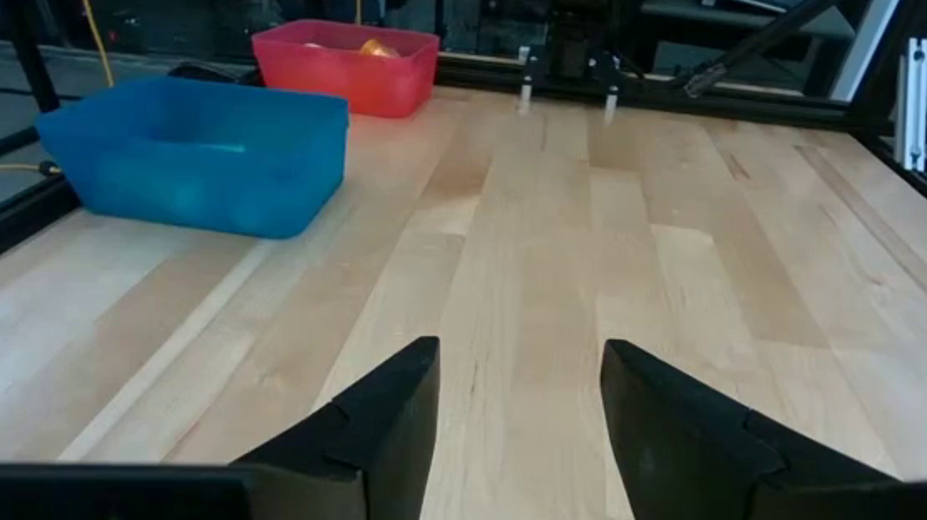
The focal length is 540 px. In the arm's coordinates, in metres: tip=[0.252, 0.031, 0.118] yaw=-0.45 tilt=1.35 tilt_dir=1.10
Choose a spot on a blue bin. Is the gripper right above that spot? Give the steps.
Blue bin: at (213, 156)
Where the gripper would land: below the picture
Gap right in the picture ≈ -0.172 m
Gap up in the picture ≈ 0.249 m
Picture right, in the arm's axes = (cos(yaw), sin(yaw)) = (cos(-0.45), sin(-0.45)) = (0.900, -0.435)
Picture up, in the arm's axes = (-sin(yaw), cos(yaw)) = (0.435, 0.900)
Move = gap right * picture right + gap up * picture up = -0.172 * (0.900, -0.435) + 0.249 * (0.435, 0.900) = (-0.046, 0.299) m
New position = tip + move = (0.252, 0.031) + (-0.046, 0.299) = (0.206, 0.330) m
Length of the move = sqrt((-0.046)^2 + 0.299^2) = 0.303 m
Lined up (within 0.02 m)? 0.303 >= 0.02, so no
